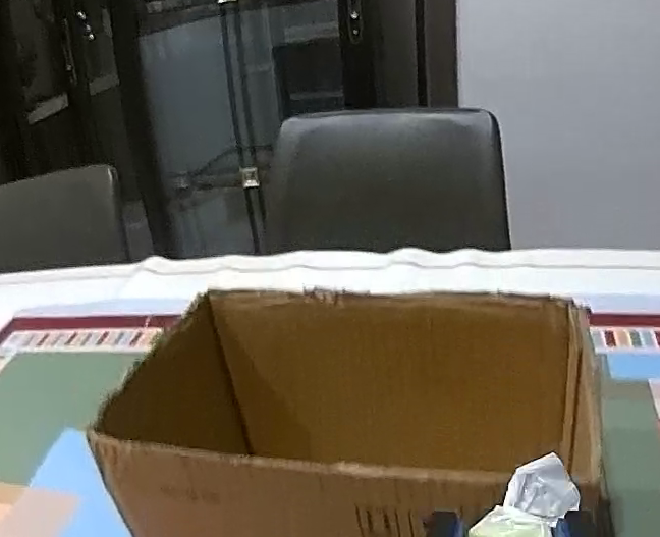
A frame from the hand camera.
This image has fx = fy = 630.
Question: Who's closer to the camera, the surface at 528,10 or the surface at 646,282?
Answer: I'd say the surface at 646,282.

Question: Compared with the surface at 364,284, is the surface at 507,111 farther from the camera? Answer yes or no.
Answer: Yes

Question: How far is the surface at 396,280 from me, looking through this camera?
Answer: It's roughly 27.3 inches from the lens.

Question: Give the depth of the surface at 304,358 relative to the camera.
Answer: Maybe 15.5 inches.

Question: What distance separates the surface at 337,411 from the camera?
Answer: About 15.8 inches from the camera.

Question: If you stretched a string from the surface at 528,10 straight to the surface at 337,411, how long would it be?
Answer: approx 43.7 inches

